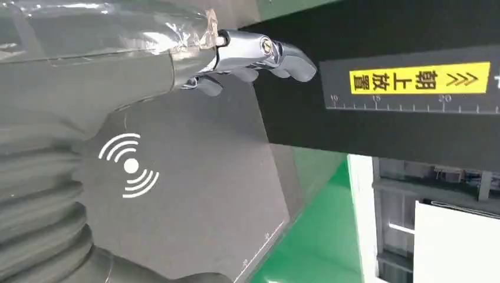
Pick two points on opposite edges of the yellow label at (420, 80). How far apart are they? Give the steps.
True size ≈ 2.1 cm
Edges: (420, 66), (420, 94)
Size in pixels = 94 − 66 = 28 px
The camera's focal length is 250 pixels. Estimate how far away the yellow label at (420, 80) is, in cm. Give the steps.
Depth = focal length × true size ÷ size in pixels = 250 × 2.1 ÷ 28 = 18.8 cm
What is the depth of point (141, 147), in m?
0.211
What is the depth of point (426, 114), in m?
0.202
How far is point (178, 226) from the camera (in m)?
0.246
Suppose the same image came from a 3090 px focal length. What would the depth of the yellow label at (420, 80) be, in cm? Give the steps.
Depth = focal length × true size ÷ size in pixels = 3090 × 2.1 ÷ 28 = 231.8 cm
